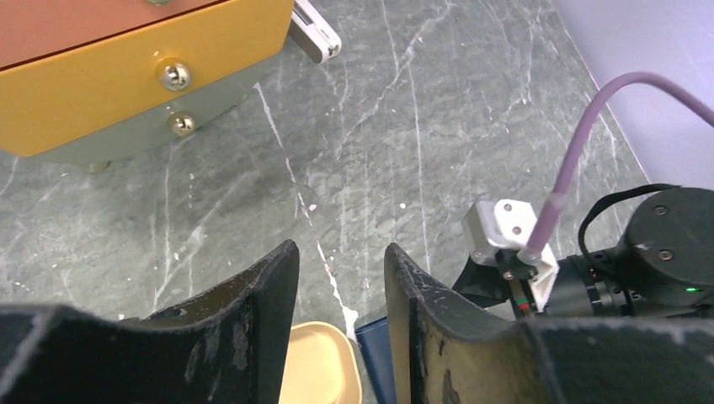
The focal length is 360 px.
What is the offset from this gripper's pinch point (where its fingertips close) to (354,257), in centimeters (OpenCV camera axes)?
(0.4, 4.2, 25.6)

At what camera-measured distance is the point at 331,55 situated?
18.09 inches

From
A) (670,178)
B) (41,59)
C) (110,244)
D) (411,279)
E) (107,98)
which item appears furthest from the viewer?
(670,178)

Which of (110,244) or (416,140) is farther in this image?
(416,140)

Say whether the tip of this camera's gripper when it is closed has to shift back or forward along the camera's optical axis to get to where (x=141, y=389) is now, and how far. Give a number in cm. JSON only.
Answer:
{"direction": "back", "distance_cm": 10.4}

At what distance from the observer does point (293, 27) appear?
0.446 m

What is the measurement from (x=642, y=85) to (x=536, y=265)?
0.638m

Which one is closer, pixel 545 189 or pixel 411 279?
pixel 411 279

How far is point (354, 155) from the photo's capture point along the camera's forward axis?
443 millimetres

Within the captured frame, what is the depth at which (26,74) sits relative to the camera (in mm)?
193

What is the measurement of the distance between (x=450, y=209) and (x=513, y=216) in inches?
9.16

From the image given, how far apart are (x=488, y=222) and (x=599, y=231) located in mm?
427

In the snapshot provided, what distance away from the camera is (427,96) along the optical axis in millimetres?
511

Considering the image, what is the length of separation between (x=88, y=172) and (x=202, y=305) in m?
0.342

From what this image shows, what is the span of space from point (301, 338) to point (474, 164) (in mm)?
322

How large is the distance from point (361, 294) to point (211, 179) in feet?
0.656

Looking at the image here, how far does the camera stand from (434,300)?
8.6cm

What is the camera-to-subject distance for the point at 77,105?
0.232 m

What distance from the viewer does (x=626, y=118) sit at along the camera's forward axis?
2.182 feet

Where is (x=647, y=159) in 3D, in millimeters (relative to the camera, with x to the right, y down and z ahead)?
(524, -81, 647)

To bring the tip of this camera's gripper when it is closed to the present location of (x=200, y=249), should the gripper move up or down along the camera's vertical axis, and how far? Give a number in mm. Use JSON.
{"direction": "down", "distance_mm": 27}

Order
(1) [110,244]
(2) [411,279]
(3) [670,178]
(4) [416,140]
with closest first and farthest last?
(2) [411,279], (1) [110,244], (4) [416,140], (3) [670,178]

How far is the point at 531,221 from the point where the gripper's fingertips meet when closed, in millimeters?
150

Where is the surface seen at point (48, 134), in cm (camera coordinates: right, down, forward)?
(-20.4, -4.6, 23.8)

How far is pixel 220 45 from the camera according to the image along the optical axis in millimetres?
273

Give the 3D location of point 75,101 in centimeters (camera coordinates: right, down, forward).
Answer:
(-17.8, -6.5, 22.8)

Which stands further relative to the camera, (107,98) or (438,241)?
(438,241)
